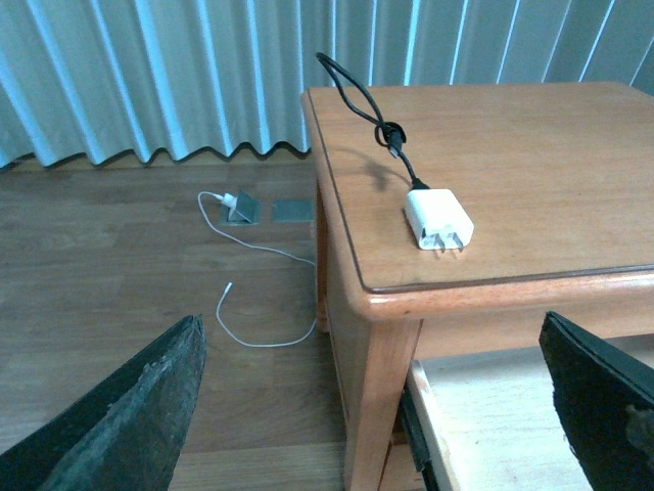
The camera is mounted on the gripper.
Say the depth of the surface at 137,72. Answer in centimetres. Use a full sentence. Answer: The camera sees the surface at 137,72 at a depth of 125.1 cm.
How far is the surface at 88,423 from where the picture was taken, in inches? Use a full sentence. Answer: Along the camera's viewing axis, the surface at 88,423 is 2.6 in out.
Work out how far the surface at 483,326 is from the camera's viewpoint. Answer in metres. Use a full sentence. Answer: The camera is separated from the surface at 483,326 by 0.319 m.
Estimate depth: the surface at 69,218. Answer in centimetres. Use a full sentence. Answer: From where the picture was taken, the surface at 69,218 is about 121.0 cm away.
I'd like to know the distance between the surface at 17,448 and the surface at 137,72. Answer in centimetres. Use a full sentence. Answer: The real-world distance between the surface at 17,448 and the surface at 137,72 is approximately 143.0 cm.
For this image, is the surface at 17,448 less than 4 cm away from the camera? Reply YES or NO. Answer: NO
